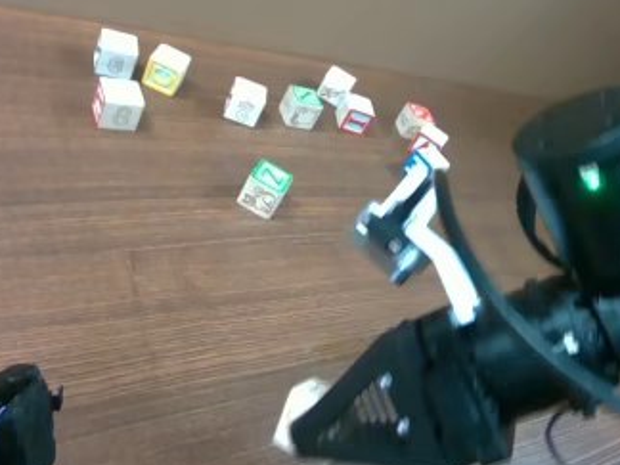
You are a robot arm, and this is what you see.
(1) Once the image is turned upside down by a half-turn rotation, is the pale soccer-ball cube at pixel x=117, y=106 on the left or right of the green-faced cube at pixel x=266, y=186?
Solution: Right.
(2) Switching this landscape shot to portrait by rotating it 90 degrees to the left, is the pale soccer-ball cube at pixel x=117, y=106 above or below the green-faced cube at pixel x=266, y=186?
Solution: Below.
